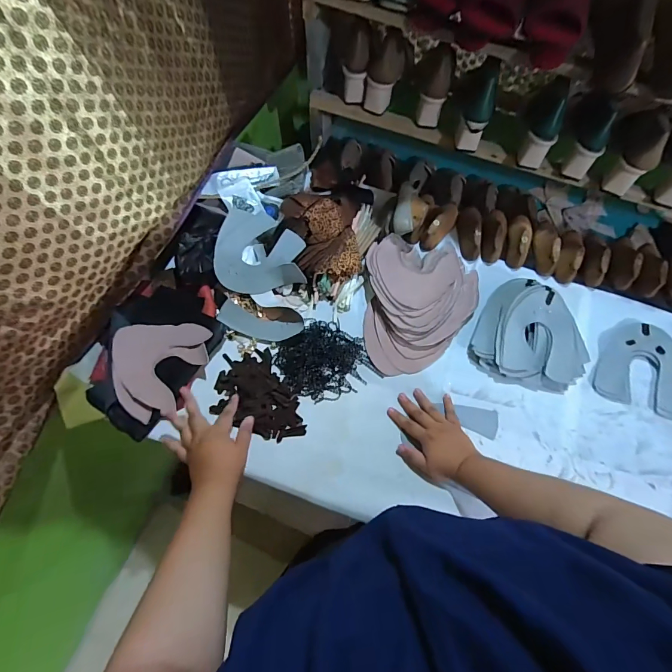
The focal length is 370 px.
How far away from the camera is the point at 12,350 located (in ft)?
1.713

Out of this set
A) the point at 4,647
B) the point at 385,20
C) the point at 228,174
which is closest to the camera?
the point at 385,20

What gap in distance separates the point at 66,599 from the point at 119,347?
92.7cm

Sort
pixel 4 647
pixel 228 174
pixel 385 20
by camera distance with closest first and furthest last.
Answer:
1. pixel 385 20
2. pixel 228 174
3. pixel 4 647

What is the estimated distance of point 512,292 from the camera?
2.322 ft

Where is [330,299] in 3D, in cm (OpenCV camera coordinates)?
(-1.0, -7.6, 75.6)

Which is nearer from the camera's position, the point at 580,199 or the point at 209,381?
the point at 209,381

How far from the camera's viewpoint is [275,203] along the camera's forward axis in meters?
0.794

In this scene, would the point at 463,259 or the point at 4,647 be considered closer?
the point at 463,259

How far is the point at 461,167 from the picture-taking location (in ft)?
3.780

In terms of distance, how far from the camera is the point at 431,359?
2.321ft

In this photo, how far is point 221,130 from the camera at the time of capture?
0.774 m

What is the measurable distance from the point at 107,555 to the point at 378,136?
157.9 cm

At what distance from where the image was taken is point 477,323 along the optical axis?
0.720 m

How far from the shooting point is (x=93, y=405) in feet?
2.146

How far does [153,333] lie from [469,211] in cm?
71.2

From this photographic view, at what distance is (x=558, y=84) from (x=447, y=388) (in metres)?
0.599

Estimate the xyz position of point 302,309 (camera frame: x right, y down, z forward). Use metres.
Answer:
(-0.067, -0.053, 0.742)

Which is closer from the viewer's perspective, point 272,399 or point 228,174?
point 272,399

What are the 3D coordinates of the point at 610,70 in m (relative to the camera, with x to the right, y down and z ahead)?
(0.443, -0.429, 0.593)

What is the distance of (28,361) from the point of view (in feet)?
1.861

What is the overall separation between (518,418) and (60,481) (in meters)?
0.977

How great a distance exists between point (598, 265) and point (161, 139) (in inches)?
34.08
